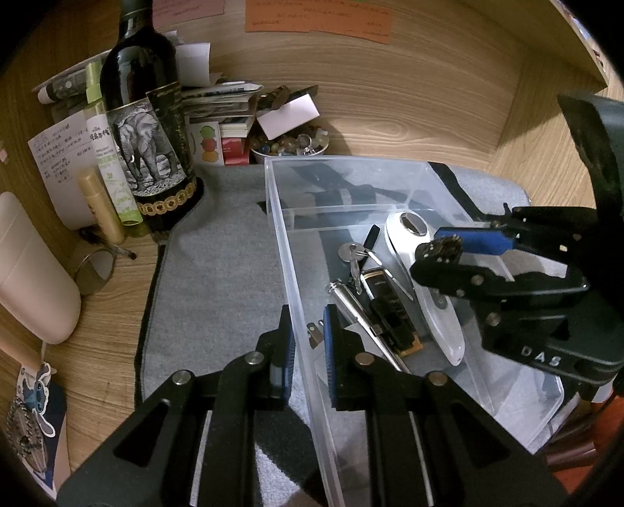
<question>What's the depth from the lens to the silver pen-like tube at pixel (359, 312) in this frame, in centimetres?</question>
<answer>17.1 centimetres.</answer>
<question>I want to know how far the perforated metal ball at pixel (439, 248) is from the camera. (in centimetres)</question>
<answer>13.6 centimetres.</answer>
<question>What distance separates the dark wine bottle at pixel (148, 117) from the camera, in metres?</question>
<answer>0.128 metres.</answer>
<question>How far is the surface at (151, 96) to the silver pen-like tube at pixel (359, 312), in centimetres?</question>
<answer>22.7 centimetres.</answer>
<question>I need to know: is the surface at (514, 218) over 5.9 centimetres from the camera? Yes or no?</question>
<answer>Yes.</answer>
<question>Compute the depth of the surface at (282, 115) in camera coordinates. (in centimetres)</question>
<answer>25.8 centimetres.</answer>
